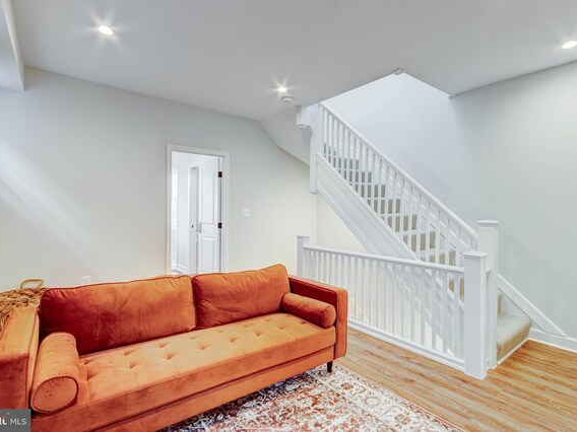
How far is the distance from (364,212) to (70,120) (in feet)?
10.7

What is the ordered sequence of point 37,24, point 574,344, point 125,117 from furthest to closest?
point 125,117 > point 574,344 > point 37,24

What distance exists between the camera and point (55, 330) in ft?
5.91

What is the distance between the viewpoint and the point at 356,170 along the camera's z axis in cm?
421

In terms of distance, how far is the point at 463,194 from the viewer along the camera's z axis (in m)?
3.65

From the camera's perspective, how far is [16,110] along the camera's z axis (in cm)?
295

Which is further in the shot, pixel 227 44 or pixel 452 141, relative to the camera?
pixel 452 141

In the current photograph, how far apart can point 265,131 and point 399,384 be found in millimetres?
3763

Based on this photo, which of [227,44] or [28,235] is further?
[28,235]

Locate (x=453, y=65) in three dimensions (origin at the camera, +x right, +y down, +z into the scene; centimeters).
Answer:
(153, -140, 292)

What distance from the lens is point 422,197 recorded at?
10.2 feet

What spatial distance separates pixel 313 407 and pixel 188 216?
4.28 m

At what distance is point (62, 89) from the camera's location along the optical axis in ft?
10.4

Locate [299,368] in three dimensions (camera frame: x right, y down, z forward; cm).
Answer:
(7, 103, 213)

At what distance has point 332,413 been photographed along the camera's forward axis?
6.32 ft

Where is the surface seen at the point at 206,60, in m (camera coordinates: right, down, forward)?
(-0.74, -1.41, 2.83)

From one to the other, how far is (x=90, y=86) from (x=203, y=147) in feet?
4.53

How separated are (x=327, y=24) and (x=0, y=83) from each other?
292 cm

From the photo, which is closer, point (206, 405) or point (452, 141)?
point (206, 405)

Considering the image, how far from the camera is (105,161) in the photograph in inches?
136

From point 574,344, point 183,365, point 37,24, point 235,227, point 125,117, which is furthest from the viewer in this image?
point 235,227

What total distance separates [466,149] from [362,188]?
126cm

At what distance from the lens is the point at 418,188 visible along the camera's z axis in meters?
3.07
